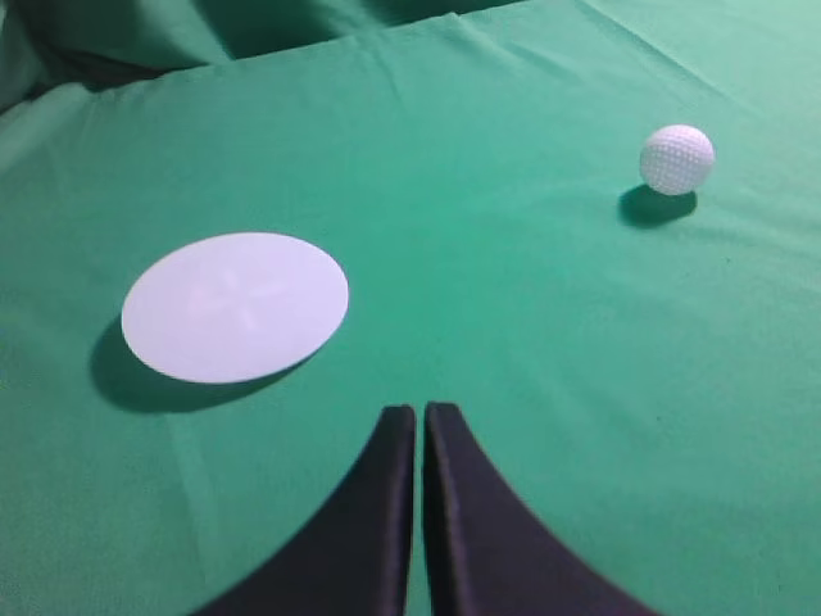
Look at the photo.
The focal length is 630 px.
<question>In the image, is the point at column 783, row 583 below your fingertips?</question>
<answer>Yes.</answer>
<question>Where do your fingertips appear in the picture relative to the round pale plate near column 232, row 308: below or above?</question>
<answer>Below.</answer>
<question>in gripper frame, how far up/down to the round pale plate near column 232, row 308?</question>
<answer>Down 6.0cm.</answer>
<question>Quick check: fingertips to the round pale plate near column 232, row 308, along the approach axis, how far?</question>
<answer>21.1cm.</answer>
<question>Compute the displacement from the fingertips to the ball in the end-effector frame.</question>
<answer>Right 14.6cm; up 1.4cm; forward 26.1cm.</answer>
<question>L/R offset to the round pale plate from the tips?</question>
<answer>Left 9.9cm.</answer>
